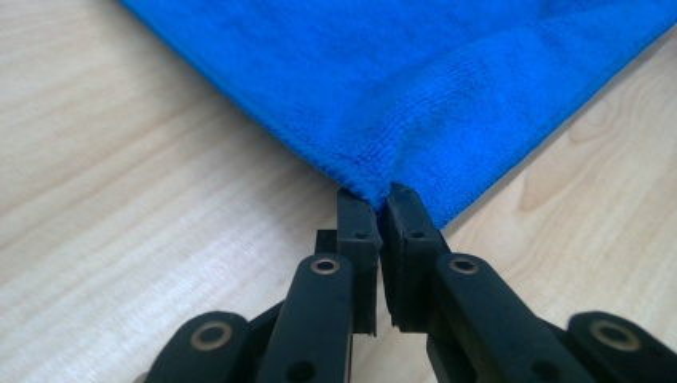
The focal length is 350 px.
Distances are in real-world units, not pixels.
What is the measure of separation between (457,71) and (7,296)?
0.627 feet

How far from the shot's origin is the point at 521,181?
167 millimetres

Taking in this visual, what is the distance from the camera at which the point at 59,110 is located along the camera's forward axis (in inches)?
5.47

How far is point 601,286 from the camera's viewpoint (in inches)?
6.03

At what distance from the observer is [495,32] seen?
19.4 cm

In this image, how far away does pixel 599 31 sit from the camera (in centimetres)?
20.6

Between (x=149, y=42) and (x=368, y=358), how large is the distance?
0.166 meters

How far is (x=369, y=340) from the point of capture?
0.127 m

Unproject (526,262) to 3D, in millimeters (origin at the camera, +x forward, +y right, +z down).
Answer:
(151, 82, 31)

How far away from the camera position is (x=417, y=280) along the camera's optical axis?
7.7 centimetres

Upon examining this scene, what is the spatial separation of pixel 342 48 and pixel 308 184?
74mm

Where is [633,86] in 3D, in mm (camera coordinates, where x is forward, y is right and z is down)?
(210, 179, -64)

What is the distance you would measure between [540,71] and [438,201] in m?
0.114

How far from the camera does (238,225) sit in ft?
0.441

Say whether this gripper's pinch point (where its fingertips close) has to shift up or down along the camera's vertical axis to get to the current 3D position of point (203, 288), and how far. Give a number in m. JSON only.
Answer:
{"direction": "down", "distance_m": 0.027}

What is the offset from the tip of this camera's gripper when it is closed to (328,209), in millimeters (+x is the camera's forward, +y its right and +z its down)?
(30, -14, 0)

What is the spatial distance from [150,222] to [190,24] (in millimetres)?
94

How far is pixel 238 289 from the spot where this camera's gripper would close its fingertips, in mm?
55

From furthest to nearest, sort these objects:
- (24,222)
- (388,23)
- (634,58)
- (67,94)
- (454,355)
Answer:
(634,58)
(388,23)
(67,94)
(24,222)
(454,355)

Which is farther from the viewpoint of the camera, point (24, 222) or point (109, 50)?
point (109, 50)

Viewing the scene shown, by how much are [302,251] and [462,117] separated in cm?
9.3

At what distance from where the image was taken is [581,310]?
0.148 metres

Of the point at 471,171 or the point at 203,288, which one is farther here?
the point at 471,171

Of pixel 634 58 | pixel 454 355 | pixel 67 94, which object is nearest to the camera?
pixel 454 355

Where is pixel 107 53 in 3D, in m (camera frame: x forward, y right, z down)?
(0.153, -0.103, -0.061)

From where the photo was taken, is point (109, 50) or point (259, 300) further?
point (109, 50)

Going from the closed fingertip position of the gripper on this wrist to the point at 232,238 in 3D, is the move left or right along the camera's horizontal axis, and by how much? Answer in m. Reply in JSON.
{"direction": "left", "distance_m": 0.050}
